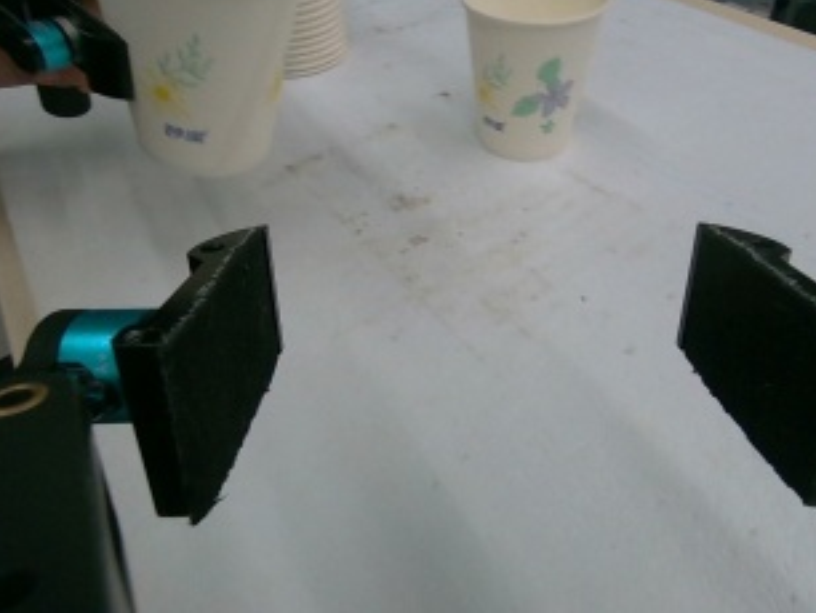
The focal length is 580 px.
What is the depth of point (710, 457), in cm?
19.9
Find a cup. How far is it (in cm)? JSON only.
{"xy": [516, 25], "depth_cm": 26.5}
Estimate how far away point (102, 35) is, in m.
0.19
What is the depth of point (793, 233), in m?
0.28
